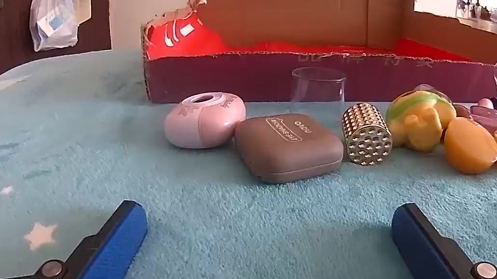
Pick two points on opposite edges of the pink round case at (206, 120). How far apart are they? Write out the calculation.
Actual size ≈ 4.4 cm
Endpoints: (165, 120), (241, 120)
Size in the image = 241 - 165 = 76 px
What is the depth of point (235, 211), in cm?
11.7
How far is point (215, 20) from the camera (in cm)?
44.6
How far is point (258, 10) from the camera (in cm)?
44.6
